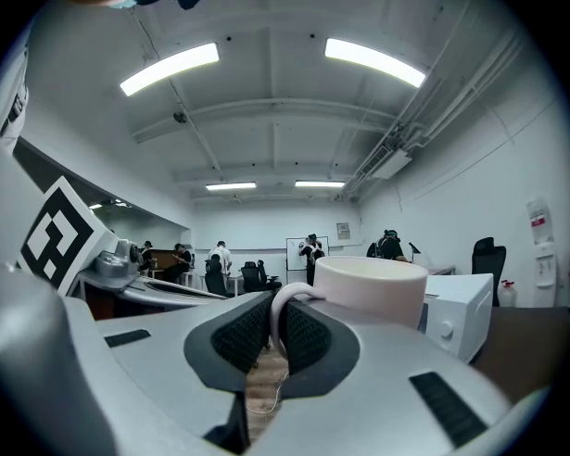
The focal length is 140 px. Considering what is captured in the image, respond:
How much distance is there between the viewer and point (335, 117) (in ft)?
6.652

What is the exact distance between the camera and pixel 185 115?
1341 mm

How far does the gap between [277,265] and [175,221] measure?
3.371 metres

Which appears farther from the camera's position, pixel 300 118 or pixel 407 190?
pixel 407 190

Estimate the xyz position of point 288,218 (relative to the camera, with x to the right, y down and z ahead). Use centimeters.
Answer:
(12.3, -32.3, 460.8)

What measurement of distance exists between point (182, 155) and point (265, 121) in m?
2.202

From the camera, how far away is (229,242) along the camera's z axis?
4.342 m

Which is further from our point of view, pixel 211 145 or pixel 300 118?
pixel 211 145

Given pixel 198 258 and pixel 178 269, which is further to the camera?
pixel 198 258

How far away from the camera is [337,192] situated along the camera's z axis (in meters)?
4.290

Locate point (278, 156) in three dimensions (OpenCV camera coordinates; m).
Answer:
(-0.149, -1.744, 3.178)

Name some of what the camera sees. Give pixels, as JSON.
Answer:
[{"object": "cup", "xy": [371, 287]}]

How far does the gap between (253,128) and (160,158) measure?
2518 millimetres

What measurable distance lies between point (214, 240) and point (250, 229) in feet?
4.200

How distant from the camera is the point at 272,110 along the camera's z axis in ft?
6.485

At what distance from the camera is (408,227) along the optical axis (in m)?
2.672

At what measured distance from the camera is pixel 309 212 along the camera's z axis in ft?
15.370

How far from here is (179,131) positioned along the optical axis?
202.5 centimetres
